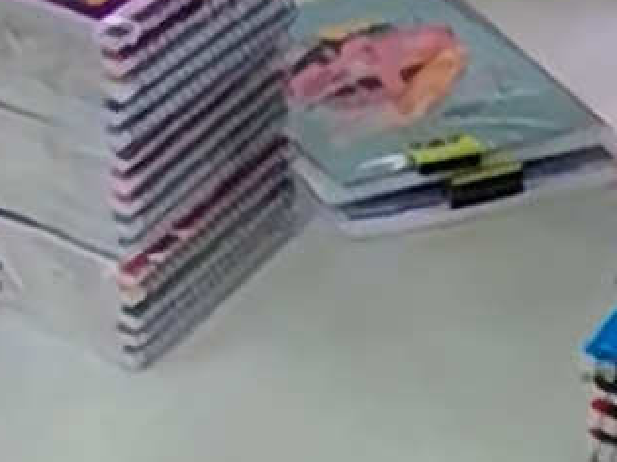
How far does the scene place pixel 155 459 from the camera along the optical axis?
1.982 ft

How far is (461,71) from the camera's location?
0.861m

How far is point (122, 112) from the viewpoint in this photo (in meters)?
0.603

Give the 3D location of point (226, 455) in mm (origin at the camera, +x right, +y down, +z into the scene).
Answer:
(-33, 90, 594)

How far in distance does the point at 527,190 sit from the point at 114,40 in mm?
265

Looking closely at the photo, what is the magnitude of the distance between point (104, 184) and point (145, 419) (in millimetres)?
102

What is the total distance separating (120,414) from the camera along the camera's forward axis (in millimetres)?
639

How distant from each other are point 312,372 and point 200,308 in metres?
0.081

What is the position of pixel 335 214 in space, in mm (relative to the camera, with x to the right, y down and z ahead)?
(13, -8, 750)

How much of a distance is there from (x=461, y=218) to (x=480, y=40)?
0.579 feet

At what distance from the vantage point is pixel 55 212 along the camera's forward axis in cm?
65.5

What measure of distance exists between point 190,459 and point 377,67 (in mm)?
336

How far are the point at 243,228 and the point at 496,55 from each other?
23.3cm

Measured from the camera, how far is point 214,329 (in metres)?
0.696

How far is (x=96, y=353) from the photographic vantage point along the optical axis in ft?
2.200

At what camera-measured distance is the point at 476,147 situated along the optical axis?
773 mm

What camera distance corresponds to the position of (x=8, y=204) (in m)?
0.672

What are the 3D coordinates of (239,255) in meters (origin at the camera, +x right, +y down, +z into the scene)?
(-0.034, 0.012, 0.725)
